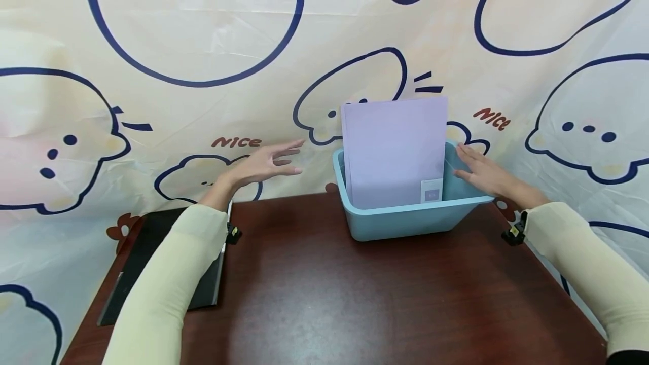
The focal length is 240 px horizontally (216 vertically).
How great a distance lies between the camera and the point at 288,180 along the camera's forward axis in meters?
0.688

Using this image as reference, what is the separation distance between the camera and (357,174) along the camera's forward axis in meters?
0.620

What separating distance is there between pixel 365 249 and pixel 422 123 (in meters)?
0.368

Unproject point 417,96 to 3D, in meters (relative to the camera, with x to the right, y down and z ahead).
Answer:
(0.206, -0.230, 0.575)

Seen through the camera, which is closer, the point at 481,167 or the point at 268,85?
the point at 268,85

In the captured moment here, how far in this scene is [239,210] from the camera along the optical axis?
68.3 cm

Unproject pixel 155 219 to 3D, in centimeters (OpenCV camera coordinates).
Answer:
(-47.7, 10.9, 65.9)

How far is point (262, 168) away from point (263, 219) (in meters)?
0.262

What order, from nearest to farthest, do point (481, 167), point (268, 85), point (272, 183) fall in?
point (268, 85) < point (481, 167) < point (272, 183)

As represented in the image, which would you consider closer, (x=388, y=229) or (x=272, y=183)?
(x=388, y=229)

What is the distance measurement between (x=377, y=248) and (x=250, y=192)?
39.1cm

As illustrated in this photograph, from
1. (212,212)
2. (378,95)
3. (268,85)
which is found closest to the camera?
(212,212)

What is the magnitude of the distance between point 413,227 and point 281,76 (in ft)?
1.464

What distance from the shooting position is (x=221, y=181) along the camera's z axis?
421 millimetres

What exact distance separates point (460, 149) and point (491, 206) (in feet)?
0.744

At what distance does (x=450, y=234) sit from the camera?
61.8cm

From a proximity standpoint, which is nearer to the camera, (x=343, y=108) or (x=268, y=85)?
(x=268, y=85)

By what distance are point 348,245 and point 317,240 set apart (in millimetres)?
78

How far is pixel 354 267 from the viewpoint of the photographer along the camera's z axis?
1.825 ft

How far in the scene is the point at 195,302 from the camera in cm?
47.7

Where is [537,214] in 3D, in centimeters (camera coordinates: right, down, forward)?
(34.0, 5.7, 39.8)

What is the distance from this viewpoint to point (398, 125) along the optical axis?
0.589 metres

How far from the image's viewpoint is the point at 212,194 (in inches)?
15.88
